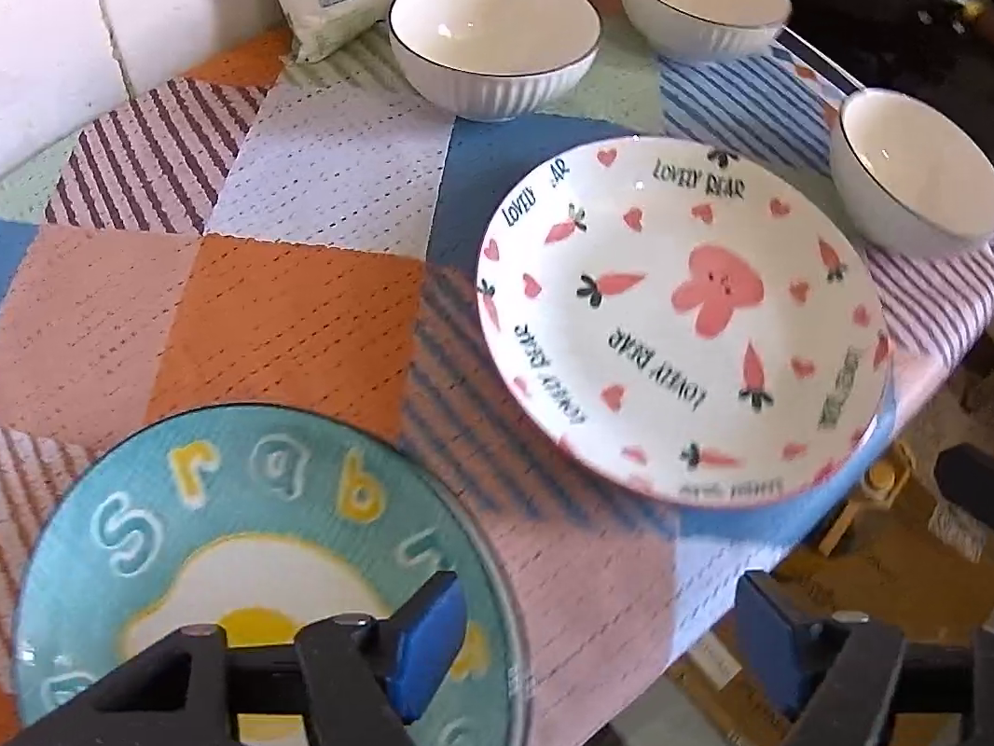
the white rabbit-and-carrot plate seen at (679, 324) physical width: 20 cm
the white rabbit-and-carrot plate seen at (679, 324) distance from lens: 33 cm
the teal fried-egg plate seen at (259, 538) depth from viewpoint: 25 cm
